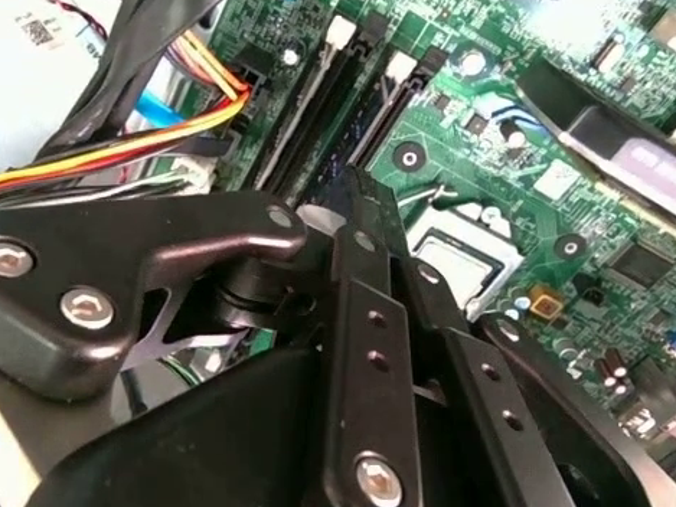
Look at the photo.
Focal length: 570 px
Roughly how far is pixel [199, 272] from pixel [366, 131] in the actual scene?
Options: 102 mm | 46 mm
102 mm
Depth-wise, pixel [366, 131] or pixel [250, 496]: which comes first?
Options: pixel [366, 131] | pixel [250, 496]
pixel [250, 496]
Estimate how far from the lens pixel [506, 376] is.
Options: 46 mm | 98 mm | 21 mm | 210 mm
98 mm
